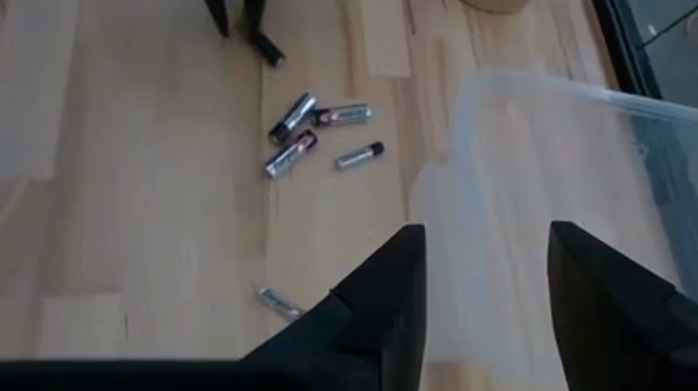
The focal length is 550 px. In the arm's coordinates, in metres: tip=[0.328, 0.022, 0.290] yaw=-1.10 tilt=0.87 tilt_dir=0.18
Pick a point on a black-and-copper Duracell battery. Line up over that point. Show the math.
Black-and-copper Duracell battery: pixel (302, 108)
Spot straight below the gripper: (293, 369)
Error right in the picture ≈ -0.016 m
Error up in the picture ≈ 0.196 m
Picture right, in the arm's axes = (cos(yaw), sin(yaw)) = (cos(-1.10), sin(-1.10)) = (0.454, -0.891)
Picture up, in the arm's axes = (-sin(yaw), cos(yaw)) = (0.891, 0.454)
Move = error right · picture right + error up · picture up = -0.016 · (0.454, -0.891) + 0.196 · (0.891, 0.454) = (0.167, 0.103) m
Goal = tip + move = (0.328, 0.022) + (0.167, 0.103) = (0.495, 0.125) m
Length of the move = √(0.167² + 0.103²) = 0.196 m
Lined up before moving (within 0.02 m)? 0.196 ≥ 0.02, so no
